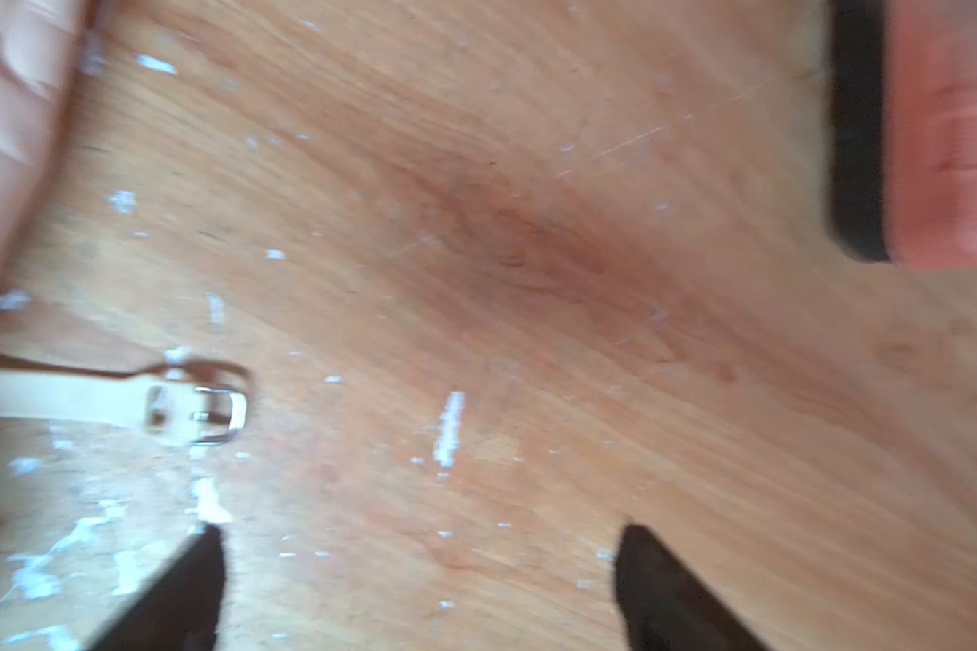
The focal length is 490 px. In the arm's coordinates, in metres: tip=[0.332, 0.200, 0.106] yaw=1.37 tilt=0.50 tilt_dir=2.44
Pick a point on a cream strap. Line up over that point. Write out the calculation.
Cream strap: pixel (165, 408)
Where the gripper would land: (364, 414)
Offset right in the picture ≈ -0.069 m
Offset up in the picture ≈ 0.006 m
Picture right, in the arm's axes = (cos(yaw), sin(yaw)) = (cos(1.37), sin(1.37)) = (0.199, 0.980)
Picture up, in the arm's axes = (-sin(yaw), cos(yaw)) = (-0.980, 0.199)
Move = offset right × picture right + offset up × picture up = -0.069 × (0.199, 0.980) + 0.006 × (-0.980, 0.199) = (-0.020, -0.066) m
Goal = tip + move = (0.332, 0.200) + (-0.020, -0.066) = (0.312, 0.134) m
Length of the move = √((-0.020)² + (-0.066)²) = 0.069 m
Lined up before moving (within 0.02 m)? 0.069 ≥ 0.02, so no
